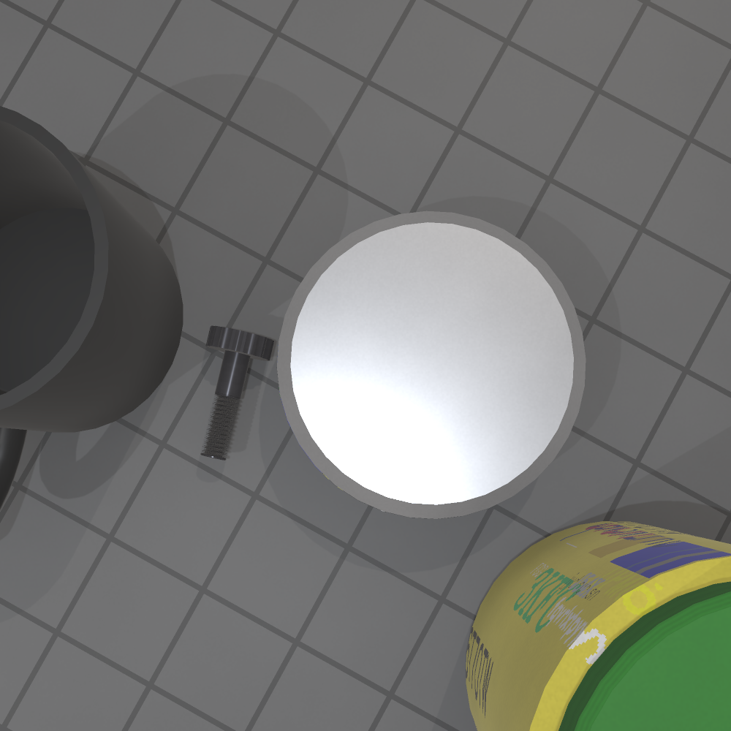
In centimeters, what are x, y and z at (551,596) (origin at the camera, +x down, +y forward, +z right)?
(5.2, 26.4, 4.2)

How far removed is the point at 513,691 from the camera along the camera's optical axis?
0.806ft

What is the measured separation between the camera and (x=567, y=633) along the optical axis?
22.7 cm

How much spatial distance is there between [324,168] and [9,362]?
111mm

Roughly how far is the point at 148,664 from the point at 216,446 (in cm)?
6.9

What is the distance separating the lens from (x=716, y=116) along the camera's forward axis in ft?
1.18

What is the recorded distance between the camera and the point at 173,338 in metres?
0.34

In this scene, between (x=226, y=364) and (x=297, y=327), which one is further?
(x=226, y=364)

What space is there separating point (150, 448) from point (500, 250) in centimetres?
12.0

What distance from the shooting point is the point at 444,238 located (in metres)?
0.32

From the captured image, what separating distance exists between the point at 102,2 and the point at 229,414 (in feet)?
0.44

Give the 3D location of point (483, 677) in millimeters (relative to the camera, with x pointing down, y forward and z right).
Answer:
(78, 295, 30)

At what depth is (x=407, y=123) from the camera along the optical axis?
1.181ft

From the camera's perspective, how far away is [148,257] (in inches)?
12.03

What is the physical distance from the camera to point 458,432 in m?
0.32

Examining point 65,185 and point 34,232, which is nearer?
point 65,185

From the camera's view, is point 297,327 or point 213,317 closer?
point 297,327

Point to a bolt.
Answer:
(231, 380)
